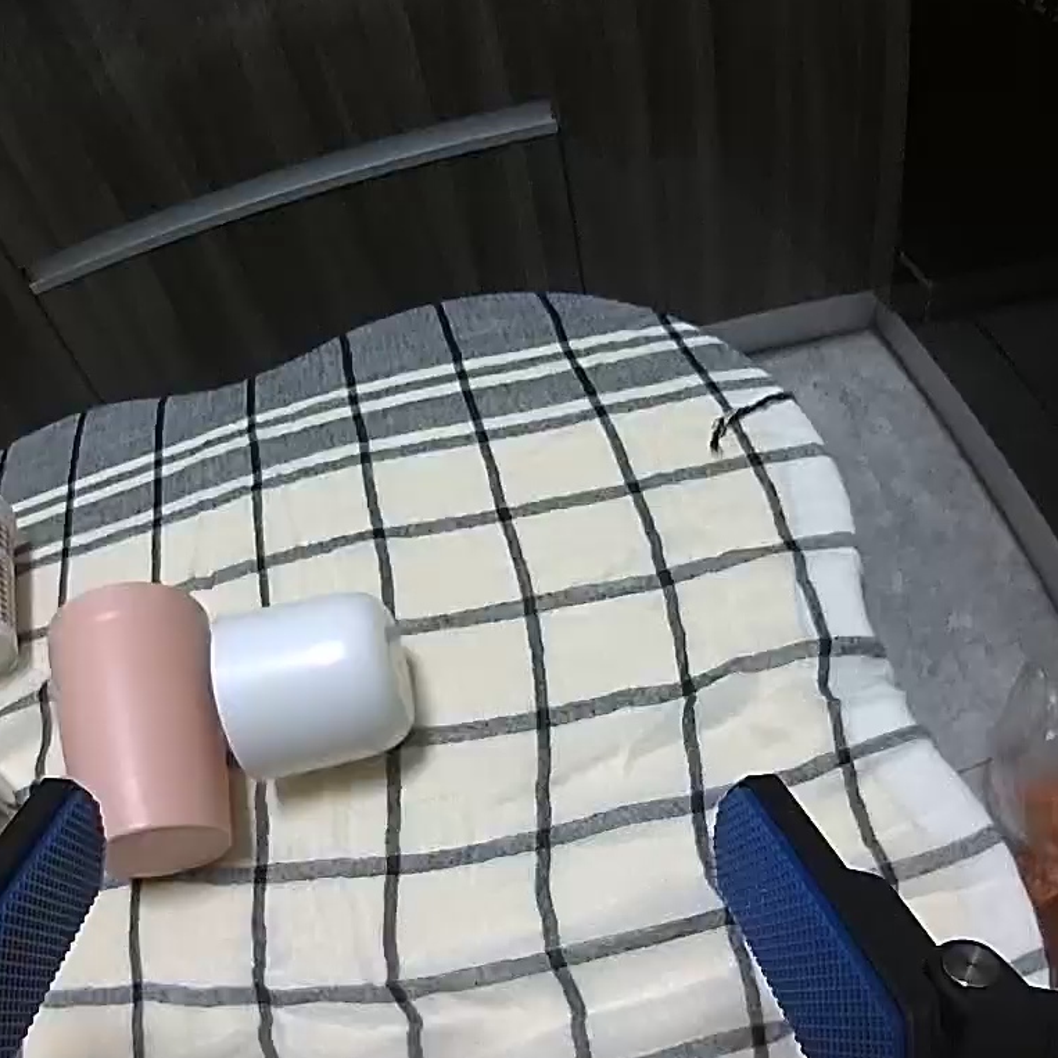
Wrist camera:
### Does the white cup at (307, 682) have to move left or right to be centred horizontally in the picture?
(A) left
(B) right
B

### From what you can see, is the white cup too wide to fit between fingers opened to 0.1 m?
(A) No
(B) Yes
A

